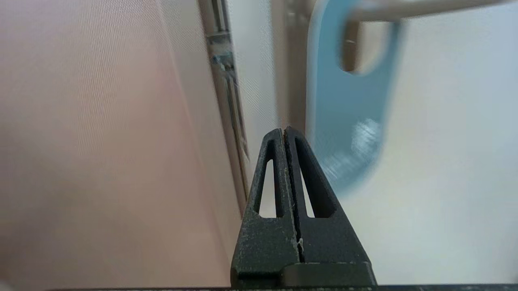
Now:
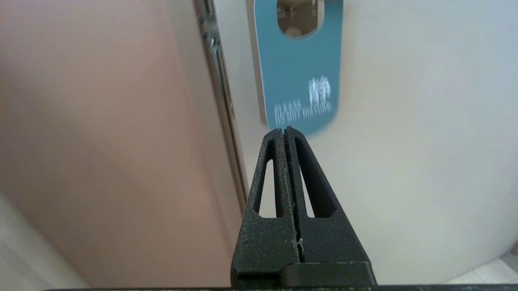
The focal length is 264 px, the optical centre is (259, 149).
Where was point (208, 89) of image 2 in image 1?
[215, 119]
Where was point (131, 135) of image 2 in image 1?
[121, 172]
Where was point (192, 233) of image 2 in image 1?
[191, 272]
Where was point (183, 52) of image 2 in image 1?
[186, 77]
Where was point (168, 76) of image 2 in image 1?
[167, 105]
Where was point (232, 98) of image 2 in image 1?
[245, 133]
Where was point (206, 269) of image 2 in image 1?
out of view
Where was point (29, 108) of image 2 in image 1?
out of view
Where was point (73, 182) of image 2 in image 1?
[50, 225]
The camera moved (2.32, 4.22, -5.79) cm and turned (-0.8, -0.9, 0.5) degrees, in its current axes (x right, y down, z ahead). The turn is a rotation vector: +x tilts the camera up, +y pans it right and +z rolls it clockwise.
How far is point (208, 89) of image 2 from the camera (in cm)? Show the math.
Match in image 1: (215, 119)
Lens distortion: small
Corrected for the turn = (215, 119) rotated by (0.8, 0.9, -0.5) degrees = (219, 116)
Parallax in y = 116 - 89 = 27 px
Pixels from centre = 116 - 149 = -33 px
Depth = (focal length × move down - pixels from centre × move ahead) / parallax = (264 × 4.22 - (-33) × (-5.79)) / 27 = (1114.08 - 191.07) / 27 = 923.01 / 27 = 34.2 cm
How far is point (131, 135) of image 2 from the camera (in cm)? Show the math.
Match in image 1: (121, 172)
Lens distortion: small
Corrected for the turn = (121, 172) rotated by (0.8, 0.9, -0.5) degrees = (127, 169)
Parallax in y = 169 - 135 = 34 px
Pixels from centre = 169 - 149 = 20 px
Depth = (focal length × move down - pixels from centre × move ahead) / parallax = (264 × 4.22 - 20 × (-5.79)) / 34 = (1114.08 - (-115.8)) / 34 = 1229.88 / 34 = 36.2 cm
